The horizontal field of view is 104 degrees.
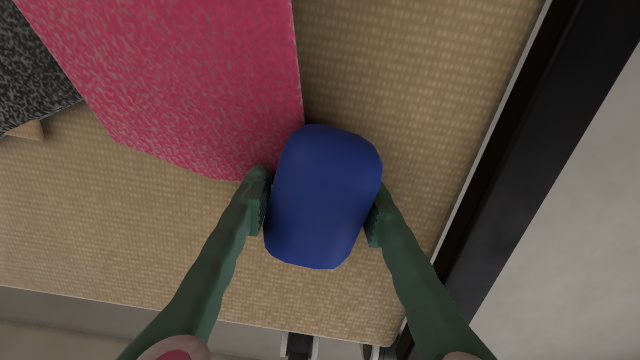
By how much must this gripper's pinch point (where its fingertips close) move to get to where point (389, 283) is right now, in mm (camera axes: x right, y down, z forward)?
(63, 80, 42)

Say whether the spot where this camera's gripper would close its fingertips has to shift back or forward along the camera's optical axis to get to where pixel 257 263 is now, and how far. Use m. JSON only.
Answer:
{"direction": "forward", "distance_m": 0.040}

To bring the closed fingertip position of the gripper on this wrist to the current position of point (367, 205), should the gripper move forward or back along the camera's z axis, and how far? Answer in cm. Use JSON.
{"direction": "back", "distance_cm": 3.8}

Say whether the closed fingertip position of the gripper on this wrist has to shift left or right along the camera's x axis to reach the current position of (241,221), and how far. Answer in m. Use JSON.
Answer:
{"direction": "left", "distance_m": 0.035}

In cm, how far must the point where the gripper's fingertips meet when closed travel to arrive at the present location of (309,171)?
5.4

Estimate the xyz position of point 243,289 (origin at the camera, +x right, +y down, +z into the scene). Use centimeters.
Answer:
(-7.0, 10.0, 22.9)

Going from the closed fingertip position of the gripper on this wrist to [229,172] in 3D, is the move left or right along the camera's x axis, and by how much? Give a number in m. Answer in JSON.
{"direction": "left", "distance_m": 0.062}

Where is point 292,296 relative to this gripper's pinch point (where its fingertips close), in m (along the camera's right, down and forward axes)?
(-0.023, 0.097, 0.054)

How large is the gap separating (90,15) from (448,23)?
185 mm

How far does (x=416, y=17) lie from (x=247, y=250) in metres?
0.20

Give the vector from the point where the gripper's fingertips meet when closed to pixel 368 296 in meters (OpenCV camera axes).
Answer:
(0.046, 0.095, 0.049)

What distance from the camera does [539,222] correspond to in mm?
1020

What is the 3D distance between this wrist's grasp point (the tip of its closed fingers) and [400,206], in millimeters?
65

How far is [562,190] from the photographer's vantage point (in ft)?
3.15

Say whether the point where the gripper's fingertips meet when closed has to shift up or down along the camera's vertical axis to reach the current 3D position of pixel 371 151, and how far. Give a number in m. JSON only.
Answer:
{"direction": "up", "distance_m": 0.026}

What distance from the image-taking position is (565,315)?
47.75 inches

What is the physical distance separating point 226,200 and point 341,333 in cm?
17.3

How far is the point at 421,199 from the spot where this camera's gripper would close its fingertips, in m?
0.08

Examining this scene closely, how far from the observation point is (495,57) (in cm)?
14.7

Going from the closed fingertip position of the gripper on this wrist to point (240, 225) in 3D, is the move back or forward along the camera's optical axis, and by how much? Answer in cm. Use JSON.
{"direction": "back", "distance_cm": 5.8}
